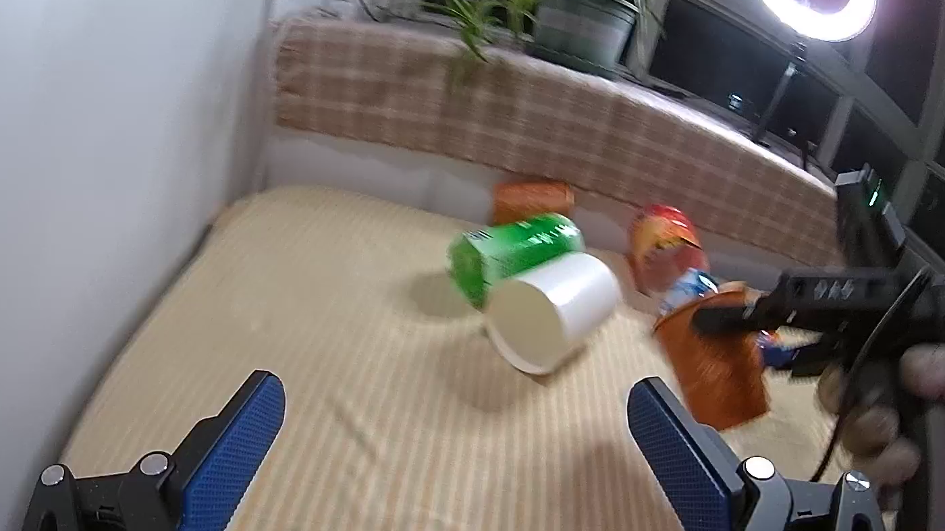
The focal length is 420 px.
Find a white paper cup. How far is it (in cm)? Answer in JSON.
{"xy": [542, 312], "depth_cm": 27.6}
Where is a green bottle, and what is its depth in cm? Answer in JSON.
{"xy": [489, 255], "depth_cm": 33.3}
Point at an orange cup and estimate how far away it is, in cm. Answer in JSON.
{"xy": [718, 370], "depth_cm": 20.7}
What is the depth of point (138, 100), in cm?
24.8
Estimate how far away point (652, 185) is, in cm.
46.1
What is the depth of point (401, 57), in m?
0.41
